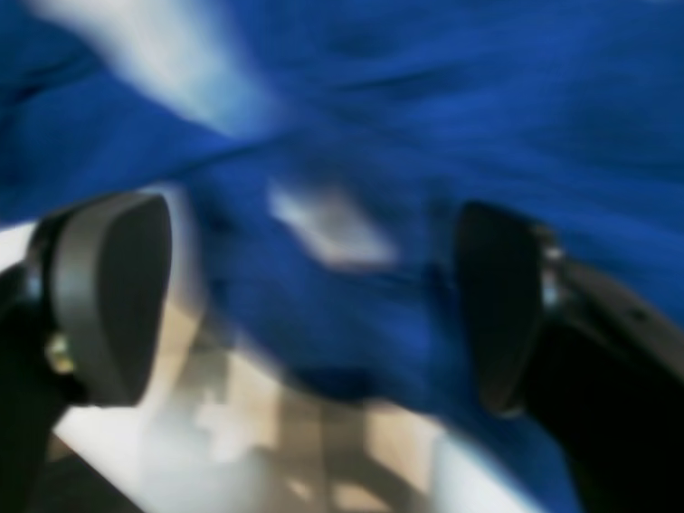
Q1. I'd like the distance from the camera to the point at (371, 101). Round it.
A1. 0.19 m

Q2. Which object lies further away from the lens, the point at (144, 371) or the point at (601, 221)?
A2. The point at (601, 221)

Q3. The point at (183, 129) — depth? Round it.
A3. 0.18 m

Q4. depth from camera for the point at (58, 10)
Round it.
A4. 0.22 m

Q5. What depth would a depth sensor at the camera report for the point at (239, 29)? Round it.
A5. 0.20 m

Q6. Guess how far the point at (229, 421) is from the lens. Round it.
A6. 0.20 m

